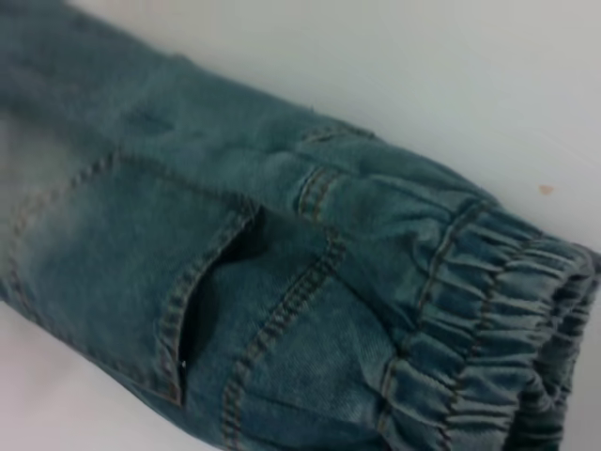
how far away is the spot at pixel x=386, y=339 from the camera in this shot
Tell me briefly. The spot at pixel x=386, y=339 sits 7.5 inches from the camera.
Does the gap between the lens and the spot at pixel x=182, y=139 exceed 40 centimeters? no
